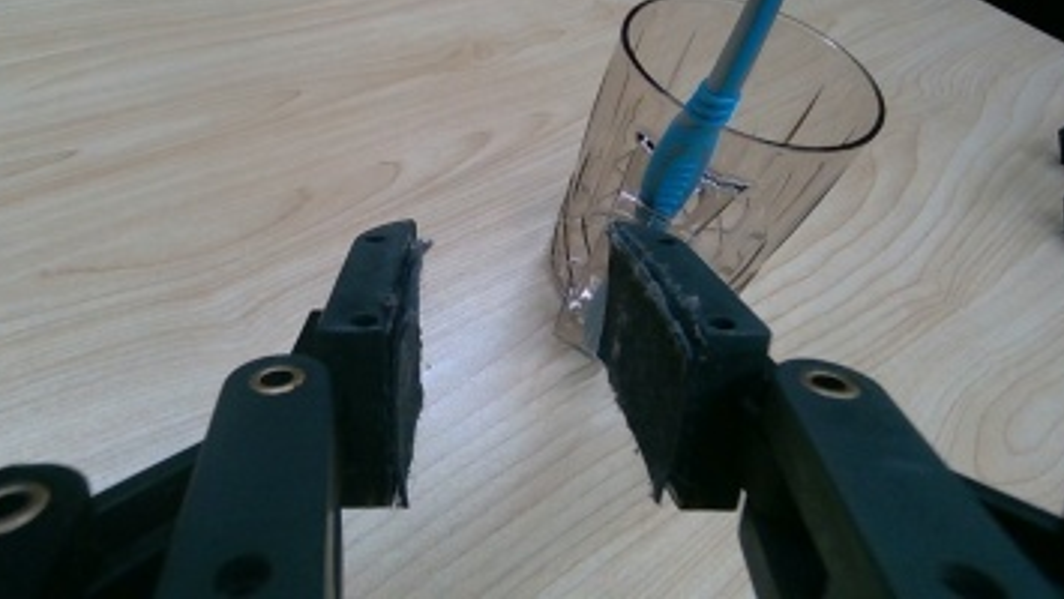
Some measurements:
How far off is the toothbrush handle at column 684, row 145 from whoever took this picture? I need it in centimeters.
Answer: Estimated at 14.4 cm.
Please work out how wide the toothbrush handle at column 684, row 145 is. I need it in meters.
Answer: It's about 0.011 m across.
